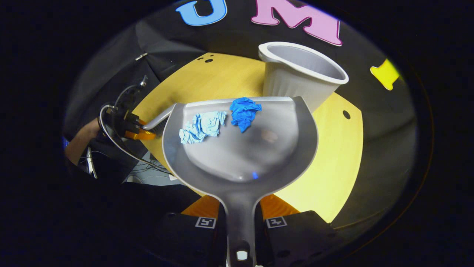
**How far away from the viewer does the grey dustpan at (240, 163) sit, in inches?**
Around 6 in.

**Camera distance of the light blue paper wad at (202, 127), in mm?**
Roughly 160 mm.

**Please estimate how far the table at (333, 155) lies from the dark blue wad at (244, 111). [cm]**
24 cm or so.

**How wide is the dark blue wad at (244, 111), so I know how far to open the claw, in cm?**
Approximately 4 cm.

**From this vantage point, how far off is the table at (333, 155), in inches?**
Its depth is about 8 in.

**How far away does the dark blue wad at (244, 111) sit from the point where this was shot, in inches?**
The camera is 6 in from the dark blue wad at (244, 111).

